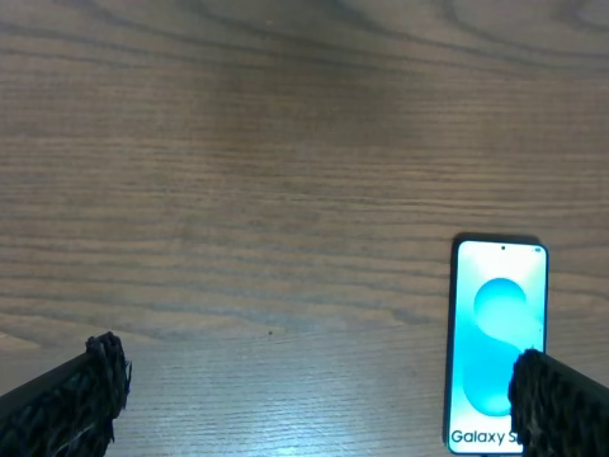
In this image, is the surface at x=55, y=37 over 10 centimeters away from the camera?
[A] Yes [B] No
[A]
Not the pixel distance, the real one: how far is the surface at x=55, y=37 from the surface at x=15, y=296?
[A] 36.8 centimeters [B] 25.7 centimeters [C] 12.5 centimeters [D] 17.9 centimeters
[D]
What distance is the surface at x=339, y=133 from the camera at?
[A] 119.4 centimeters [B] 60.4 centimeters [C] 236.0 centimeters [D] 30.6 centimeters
[D]
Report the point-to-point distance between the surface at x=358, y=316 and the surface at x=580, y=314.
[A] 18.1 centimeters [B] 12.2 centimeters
[A]
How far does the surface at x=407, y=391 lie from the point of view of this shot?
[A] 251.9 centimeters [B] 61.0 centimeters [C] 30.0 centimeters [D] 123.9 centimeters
[C]
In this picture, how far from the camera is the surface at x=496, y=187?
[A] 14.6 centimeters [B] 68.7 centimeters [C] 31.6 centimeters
[C]
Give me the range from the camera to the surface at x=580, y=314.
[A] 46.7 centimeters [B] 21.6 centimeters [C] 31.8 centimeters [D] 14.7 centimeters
[C]
